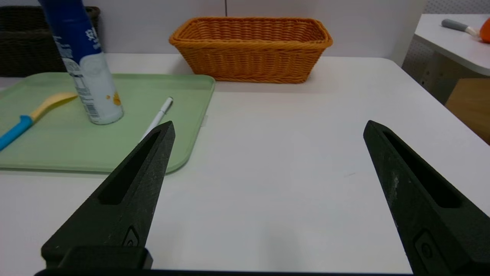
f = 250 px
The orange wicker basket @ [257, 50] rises 89 millimetres from the table.
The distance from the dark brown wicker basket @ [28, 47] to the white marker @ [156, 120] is 328 millimetres.
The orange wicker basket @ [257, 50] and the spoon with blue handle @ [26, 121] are 375 millimetres apart.
